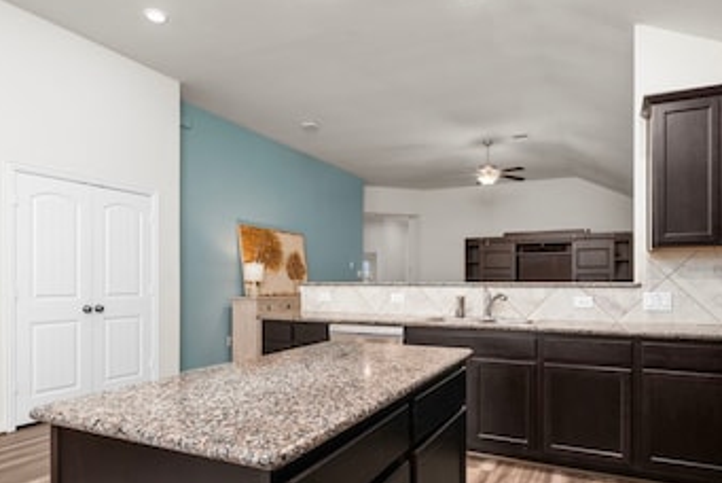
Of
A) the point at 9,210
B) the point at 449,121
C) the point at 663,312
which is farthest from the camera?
the point at 449,121

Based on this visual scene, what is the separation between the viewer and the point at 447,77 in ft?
16.9

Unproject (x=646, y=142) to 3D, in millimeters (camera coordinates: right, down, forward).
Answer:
(1979, -661, 3608)

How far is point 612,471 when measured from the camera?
2924 mm

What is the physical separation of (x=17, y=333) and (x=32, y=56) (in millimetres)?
2128

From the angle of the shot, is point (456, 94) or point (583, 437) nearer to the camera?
point (583, 437)

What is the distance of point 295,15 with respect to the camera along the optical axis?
13.7 feet

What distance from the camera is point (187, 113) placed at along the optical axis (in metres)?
6.07

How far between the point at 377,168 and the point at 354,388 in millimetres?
7524

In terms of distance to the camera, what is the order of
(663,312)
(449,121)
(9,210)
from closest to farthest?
(663,312) < (9,210) < (449,121)

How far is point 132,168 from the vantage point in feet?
16.7

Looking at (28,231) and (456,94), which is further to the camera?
(456,94)

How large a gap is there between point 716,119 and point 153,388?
10.8 feet

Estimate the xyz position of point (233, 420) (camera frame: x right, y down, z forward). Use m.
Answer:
(-0.26, 0.37, 1.07)

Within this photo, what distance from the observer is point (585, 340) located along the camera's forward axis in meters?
3.02

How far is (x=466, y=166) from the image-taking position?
332 inches

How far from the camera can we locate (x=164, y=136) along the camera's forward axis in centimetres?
544

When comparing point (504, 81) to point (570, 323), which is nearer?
point (570, 323)

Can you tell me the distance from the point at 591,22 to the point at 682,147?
4.01 ft

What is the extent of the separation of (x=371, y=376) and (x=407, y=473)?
30 cm

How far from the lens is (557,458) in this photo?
3059mm

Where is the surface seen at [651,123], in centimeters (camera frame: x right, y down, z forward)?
(182, -72, 327)

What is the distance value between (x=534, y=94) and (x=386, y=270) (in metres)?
5.48
